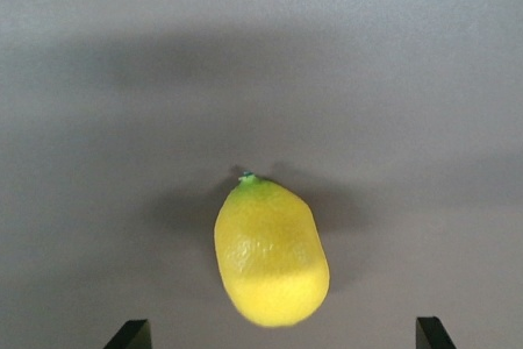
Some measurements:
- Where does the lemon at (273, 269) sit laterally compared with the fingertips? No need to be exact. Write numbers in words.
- one centimetre to the left
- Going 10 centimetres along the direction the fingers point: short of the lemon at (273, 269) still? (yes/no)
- no
